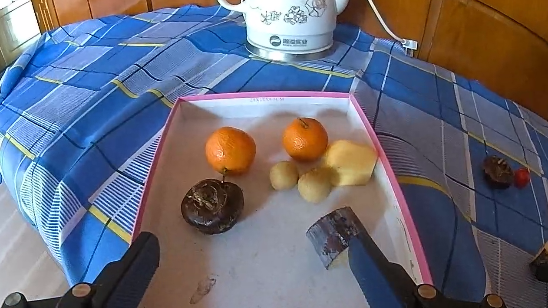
the dark brown fruit at column 212, row 205 width (real):
4 centimetres.
measured depth of the white kettle:
33 centimetres.
